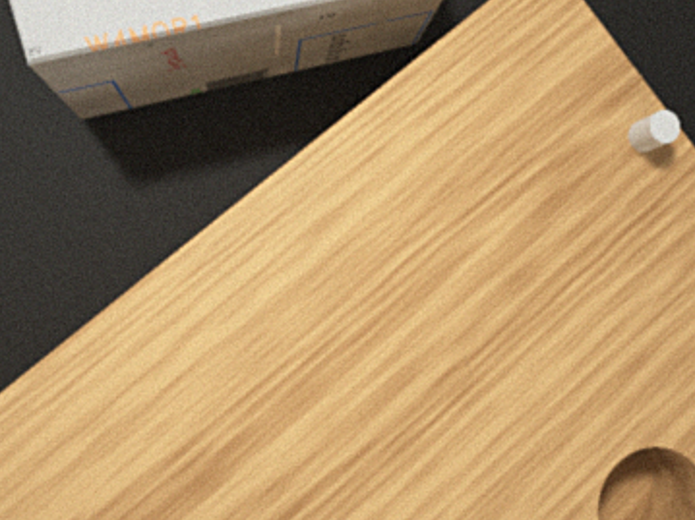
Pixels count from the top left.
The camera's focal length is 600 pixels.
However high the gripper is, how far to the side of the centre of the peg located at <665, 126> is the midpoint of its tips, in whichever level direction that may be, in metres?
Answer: roughly 0.112 m
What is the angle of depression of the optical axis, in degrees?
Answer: roughly 81 degrees
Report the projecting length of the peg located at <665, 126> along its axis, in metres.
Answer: roughly 0.008 m
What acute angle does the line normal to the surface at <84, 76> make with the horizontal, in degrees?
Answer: roughly 0 degrees
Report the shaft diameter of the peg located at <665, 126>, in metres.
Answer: roughly 0.007 m
